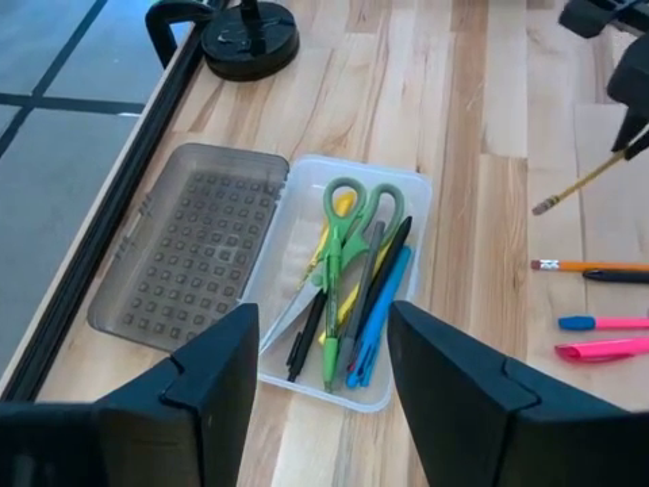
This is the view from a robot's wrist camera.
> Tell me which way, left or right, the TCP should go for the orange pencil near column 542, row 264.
right
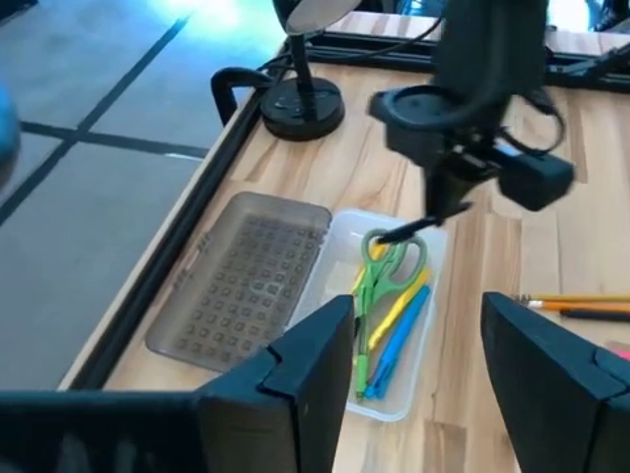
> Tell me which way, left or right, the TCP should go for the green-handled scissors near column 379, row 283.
left
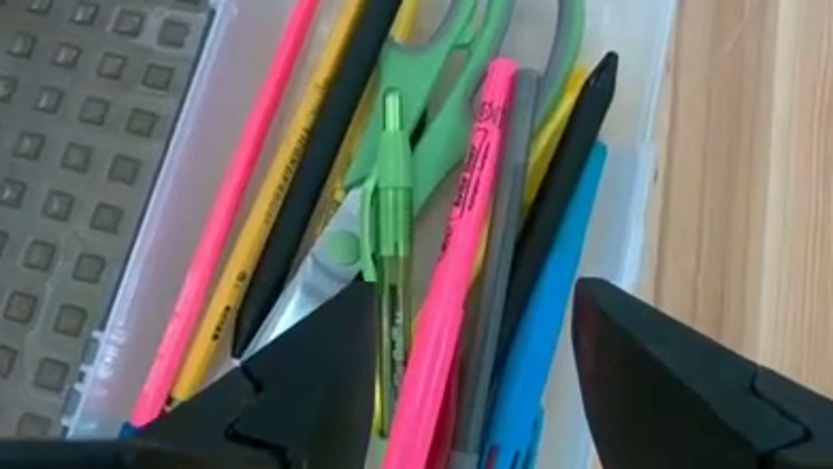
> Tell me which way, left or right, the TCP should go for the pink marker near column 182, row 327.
left
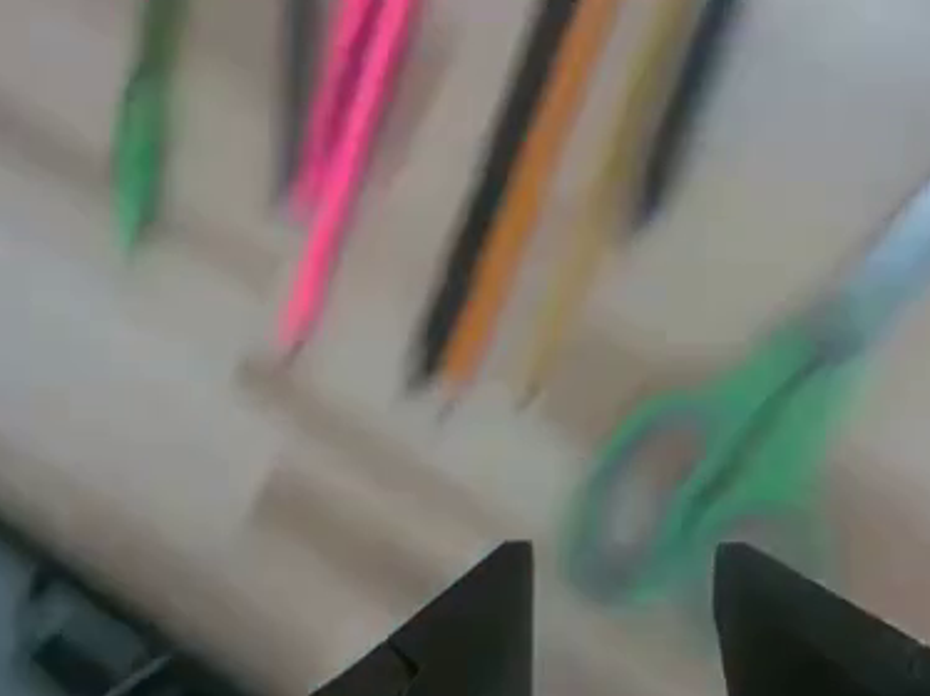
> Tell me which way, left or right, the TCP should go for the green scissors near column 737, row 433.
right
